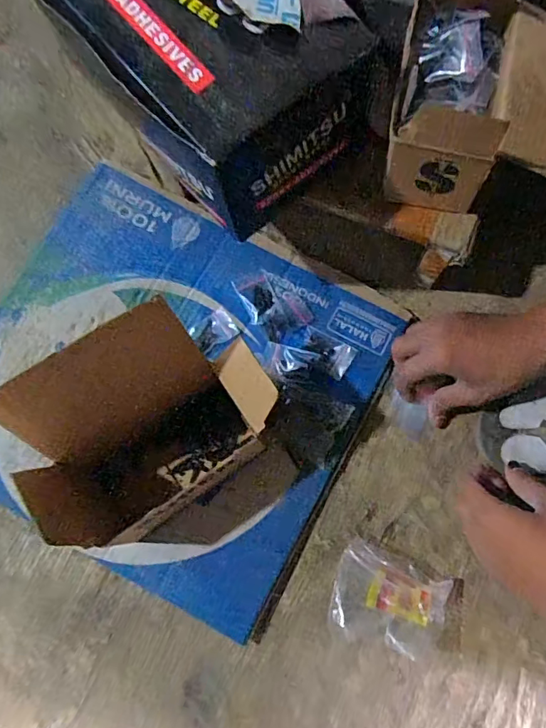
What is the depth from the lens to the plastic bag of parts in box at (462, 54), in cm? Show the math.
Edge pixels: (457, 9), (457, 108)
Physical size across the view ~ 7.2 cm
Size in the image = 108 - 9 = 99 px
Focal length ~ 480 px
Distance from the camera = focal length * physical size / size in the image = 480 * 7.2 / 99 = 34.9 cm
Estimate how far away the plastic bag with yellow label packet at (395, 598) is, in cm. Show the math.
Edge pixels: (333, 579), (456, 631)
Physical size across the view ~ 11.1 cm
Size in the image = sqrt((456 - 333)**2 + (631 - 579)**2) = 134 px
Distance from the camera = focal length * physical size / size in the image = 480 * 11.1 / 134 = 39.8 cm
